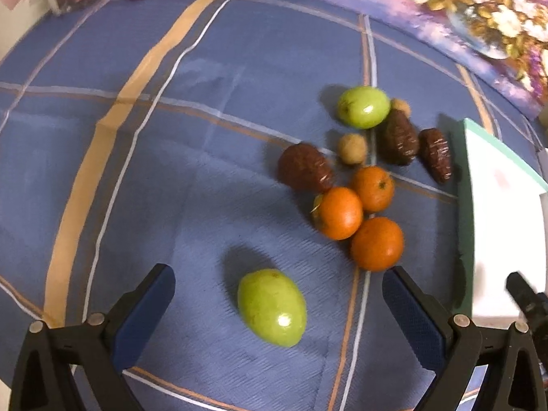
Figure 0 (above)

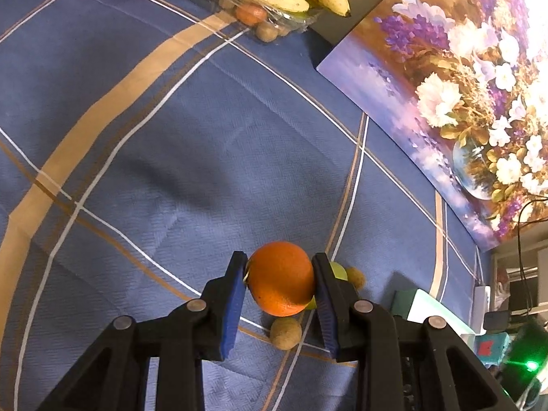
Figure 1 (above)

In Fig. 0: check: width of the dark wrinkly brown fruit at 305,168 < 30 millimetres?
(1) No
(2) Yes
1
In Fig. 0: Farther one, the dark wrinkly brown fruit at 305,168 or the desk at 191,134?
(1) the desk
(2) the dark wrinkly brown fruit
1
